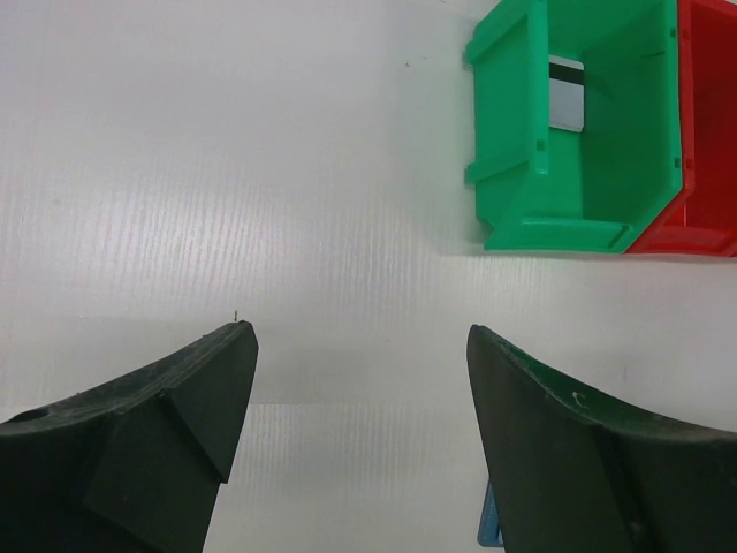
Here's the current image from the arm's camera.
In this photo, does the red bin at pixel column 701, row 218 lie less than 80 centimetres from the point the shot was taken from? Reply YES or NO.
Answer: YES
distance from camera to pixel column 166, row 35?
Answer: 26.5 centimetres
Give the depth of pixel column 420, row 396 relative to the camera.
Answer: 31.1 centimetres
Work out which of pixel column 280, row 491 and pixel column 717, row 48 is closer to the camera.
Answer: Pixel column 280, row 491
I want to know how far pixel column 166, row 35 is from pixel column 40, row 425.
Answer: 27.2 centimetres
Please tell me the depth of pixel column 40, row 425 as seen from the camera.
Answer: 6.4 centimetres
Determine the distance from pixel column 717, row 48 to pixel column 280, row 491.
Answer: 46.6 centimetres
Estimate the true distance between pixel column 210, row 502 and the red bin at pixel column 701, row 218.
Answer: 44.2 centimetres
